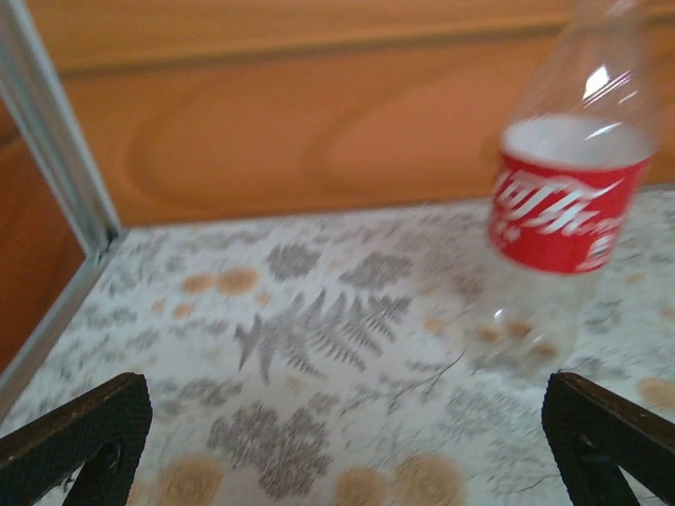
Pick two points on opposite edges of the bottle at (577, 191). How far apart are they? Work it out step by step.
Real size ≈ 6.6 cm
Endpoints: (500, 160), (625, 211)
Size in the image = √((625 − 500)² + (211 − 160)²) = 135 px
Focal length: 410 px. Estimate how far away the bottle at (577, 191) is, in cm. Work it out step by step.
Depth = focal length × real size / size in the image = 410 × 6.6 / 135 = 20.0 cm
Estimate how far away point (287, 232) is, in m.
0.475
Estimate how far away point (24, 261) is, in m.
0.422
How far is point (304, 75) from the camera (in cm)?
45.1
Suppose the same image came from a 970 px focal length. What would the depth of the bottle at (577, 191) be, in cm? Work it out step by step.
Depth = focal length × real size / size in the image = 970 × 6.6 / 135 = 47.4 cm
